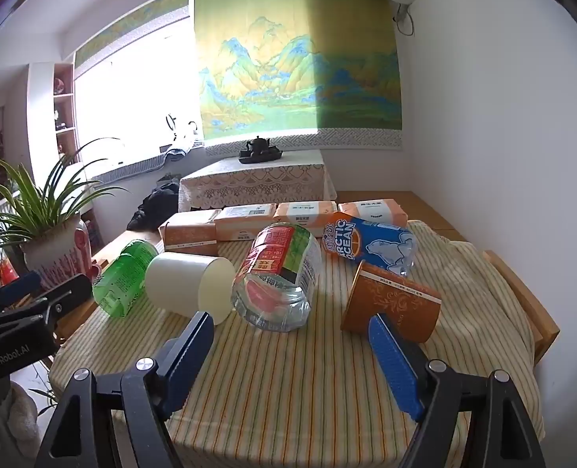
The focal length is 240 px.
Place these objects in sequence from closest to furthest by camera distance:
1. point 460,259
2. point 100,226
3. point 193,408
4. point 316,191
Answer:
point 193,408 < point 460,259 < point 316,191 < point 100,226

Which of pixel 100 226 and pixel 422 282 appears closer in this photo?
pixel 422 282

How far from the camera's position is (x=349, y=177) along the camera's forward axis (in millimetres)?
1766

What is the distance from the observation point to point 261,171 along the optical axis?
109.4 cm

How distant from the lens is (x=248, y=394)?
17.6 centimetres

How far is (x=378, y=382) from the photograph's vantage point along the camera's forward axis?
174 millimetres

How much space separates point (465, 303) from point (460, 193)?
3.571ft

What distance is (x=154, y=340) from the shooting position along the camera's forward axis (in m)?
0.234

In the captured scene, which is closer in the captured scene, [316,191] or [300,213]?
[300,213]

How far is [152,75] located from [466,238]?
2631 millimetres

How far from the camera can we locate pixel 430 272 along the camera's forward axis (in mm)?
302

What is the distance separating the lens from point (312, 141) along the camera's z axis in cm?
166.9

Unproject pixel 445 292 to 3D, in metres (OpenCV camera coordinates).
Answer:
(0.202, 0.073, 0.261)

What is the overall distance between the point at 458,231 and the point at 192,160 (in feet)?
6.242

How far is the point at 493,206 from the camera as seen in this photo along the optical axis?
0.757 meters

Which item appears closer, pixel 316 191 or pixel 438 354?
pixel 438 354

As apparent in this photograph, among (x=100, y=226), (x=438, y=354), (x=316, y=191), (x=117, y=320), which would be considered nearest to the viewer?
(x=438, y=354)

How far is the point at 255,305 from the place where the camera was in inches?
9.16

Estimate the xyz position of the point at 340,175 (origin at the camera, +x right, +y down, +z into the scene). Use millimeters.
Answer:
(389, -438, 1765)

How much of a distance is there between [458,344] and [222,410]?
23.3 centimetres

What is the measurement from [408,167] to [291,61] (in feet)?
3.830

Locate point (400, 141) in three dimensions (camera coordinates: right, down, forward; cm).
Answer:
(82.3, -70.1, 159.2)

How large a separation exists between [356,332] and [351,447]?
0.365ft
